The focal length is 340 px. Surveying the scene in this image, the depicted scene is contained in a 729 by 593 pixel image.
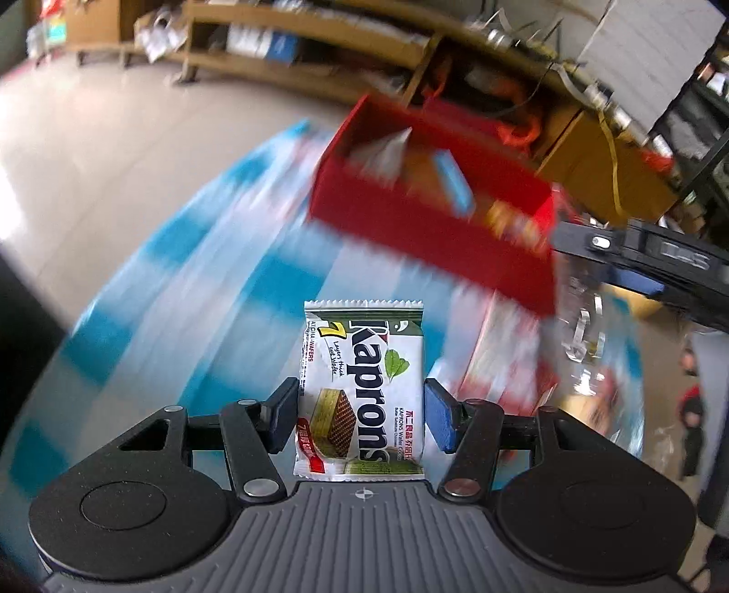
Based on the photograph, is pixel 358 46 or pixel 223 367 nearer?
pixel 223 367

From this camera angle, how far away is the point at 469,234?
0.263 metres

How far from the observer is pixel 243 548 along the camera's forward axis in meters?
0.043

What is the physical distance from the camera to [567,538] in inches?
1.59

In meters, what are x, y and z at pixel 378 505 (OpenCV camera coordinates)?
(0.003, 0.037, 0.056)

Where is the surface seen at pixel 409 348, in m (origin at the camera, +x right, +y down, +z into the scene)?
(0.020, 0.017, 0.145)

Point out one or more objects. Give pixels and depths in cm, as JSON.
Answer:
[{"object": "blue-and-white checked cloth", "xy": [192, 292], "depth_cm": 23.7}]

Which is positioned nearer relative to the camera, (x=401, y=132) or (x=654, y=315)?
(x=401, y=132)

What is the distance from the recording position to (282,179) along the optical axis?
32.0 centimetres

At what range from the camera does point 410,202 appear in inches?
9.88

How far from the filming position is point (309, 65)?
78.5 centimetres

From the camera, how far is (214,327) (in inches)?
9.00

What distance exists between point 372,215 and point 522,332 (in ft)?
0.542

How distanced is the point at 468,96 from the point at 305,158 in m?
0.653

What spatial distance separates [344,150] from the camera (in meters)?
0.305

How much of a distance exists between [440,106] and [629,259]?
810 millimetres

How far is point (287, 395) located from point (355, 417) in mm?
30

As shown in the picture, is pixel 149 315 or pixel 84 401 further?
pixel 149 315
